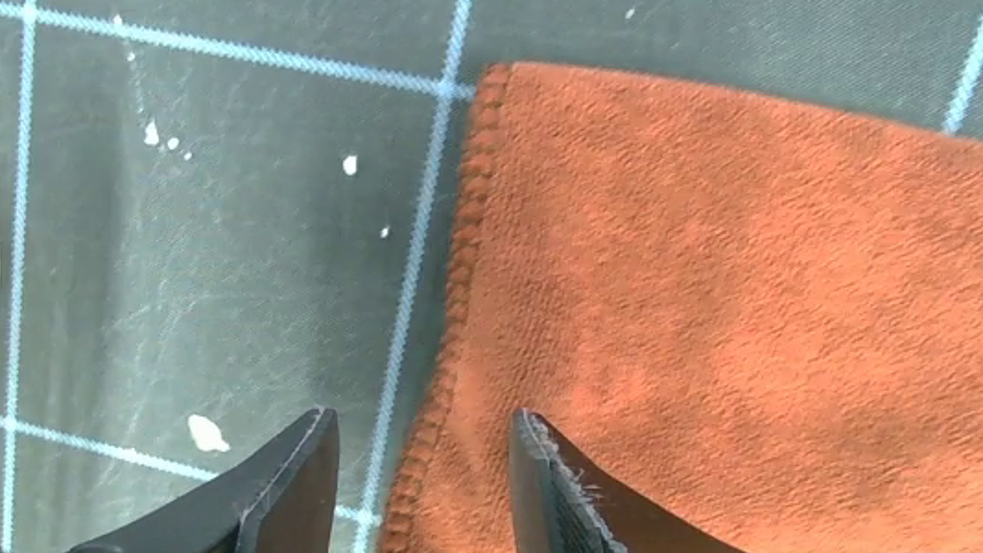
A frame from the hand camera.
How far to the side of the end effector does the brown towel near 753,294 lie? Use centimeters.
Best guess: 6.8 cm to the right.
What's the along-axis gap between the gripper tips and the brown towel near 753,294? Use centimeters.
Around 2.2 cm to go.
